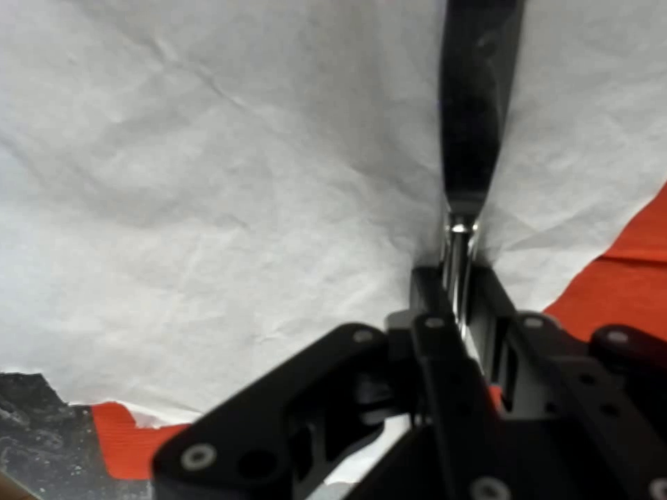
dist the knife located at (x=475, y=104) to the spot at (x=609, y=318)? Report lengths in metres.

about 0.096 metres

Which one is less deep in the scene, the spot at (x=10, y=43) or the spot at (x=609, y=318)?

the spot at (x=10, y=43)

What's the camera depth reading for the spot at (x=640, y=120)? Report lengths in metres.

about 0.138 metres

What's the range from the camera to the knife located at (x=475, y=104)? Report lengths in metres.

about 0.135 metres

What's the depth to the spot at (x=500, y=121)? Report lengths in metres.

about 0.137 metres

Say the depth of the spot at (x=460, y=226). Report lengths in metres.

about 0.152 metres

